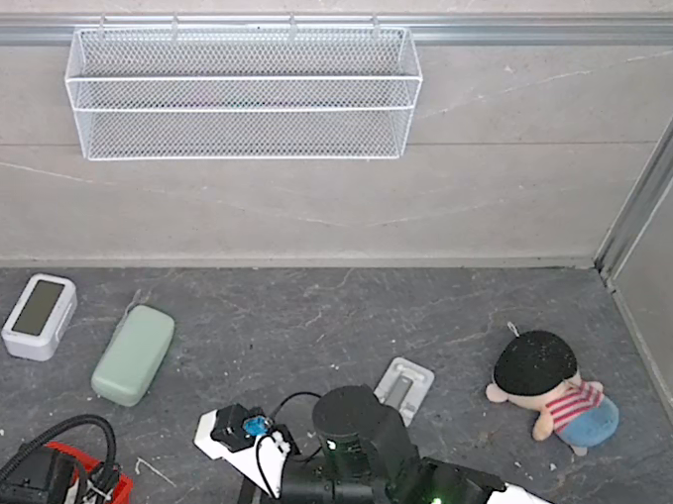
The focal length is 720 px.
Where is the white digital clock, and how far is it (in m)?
(44, 310), 1.116 m
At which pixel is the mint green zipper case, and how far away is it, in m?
(125, 373), 1.047 m
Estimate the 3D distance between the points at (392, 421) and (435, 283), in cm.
70.0
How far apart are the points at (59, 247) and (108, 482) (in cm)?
57.3
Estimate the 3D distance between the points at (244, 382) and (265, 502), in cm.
45.3
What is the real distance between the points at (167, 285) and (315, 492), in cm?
64.4
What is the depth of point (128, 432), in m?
1.024
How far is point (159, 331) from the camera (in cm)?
111.7
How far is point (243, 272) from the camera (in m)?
1.225
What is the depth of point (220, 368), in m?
1.097
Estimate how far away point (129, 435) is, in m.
1.023
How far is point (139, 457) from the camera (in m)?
0.999
